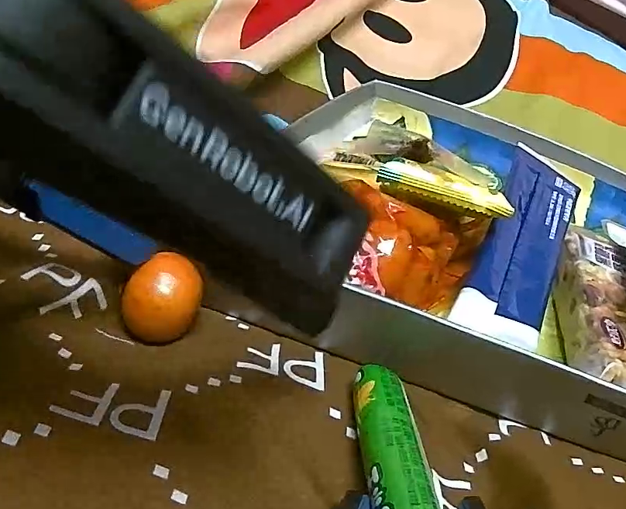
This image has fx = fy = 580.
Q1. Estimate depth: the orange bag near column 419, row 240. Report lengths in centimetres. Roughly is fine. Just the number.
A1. 24

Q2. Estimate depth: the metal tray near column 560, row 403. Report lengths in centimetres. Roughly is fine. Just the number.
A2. 19

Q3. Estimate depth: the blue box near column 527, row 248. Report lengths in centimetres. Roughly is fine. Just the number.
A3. 26

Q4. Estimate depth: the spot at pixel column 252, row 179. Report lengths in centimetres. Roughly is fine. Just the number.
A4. 7

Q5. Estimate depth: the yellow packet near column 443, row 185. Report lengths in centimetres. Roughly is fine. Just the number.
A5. 25

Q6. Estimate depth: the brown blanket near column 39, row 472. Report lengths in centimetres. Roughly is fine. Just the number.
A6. 12

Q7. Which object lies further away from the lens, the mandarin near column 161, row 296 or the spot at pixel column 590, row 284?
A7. spot at pixel column 590, row 284

